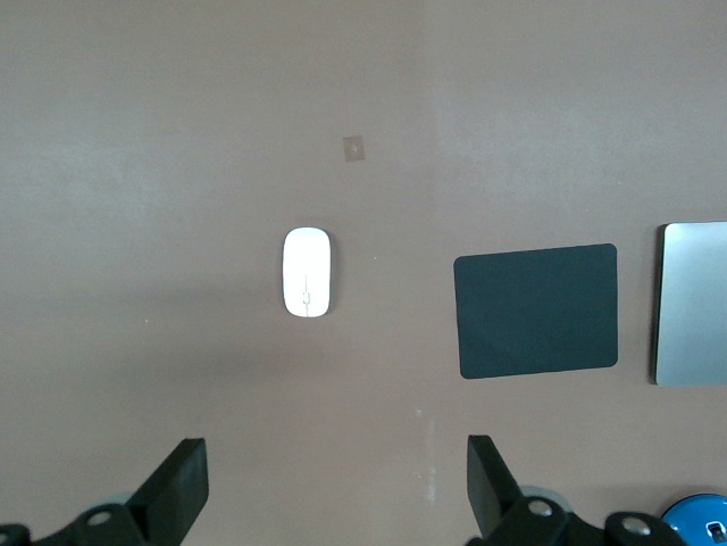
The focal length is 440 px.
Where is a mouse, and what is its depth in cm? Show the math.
Location: (307, 273)
Opposite edges: (306, 228), (306, 316)
Apparent size = 316 − 228 = 88 px
Real size ≈ 11.0 cm
Distance = focal length × real size / apparent size = 440 × 11.0 / 88 = 55.0 cm
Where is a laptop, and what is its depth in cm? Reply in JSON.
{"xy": [693, 303], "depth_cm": 55.5}
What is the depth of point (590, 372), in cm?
57.6
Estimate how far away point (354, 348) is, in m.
0.58
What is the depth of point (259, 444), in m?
0.60
